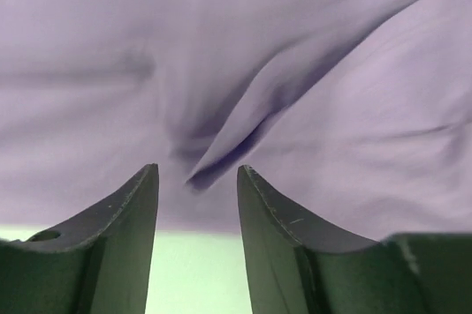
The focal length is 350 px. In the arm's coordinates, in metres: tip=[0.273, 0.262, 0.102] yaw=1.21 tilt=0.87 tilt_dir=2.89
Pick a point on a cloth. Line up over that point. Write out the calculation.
Cloth: at (305, 52)
Where the gripper would land: (214, 151)
Gap right in the image ≈ 0.061 m
Gap up in the image ≈ 0.067 m
Image right, in the arm's axes = (cos(yaw), sin(yaw)) = (cos(1.21), sin(1.21)) = (0.353, 0.936)
Image up, in the arm's axes = (-sin(yaw), cos(yaw)) = (-0.936, 0.353)
Move = gap right × image right + gap up × image up = 0.061 × (0.353, 0.936) + 0.067 × (-0.936, 0.353) = (-0.041, 0.081) m
Target = tip + move = (0.273, 0.262) + (-0.041, 0.081) = (0.232, 0.343) m
Length of the move = √((-0.041)² + 0.081²) = 0.091 m
Already lined up (within 0.02 m)? 0.091 ≥ 0.02, so no
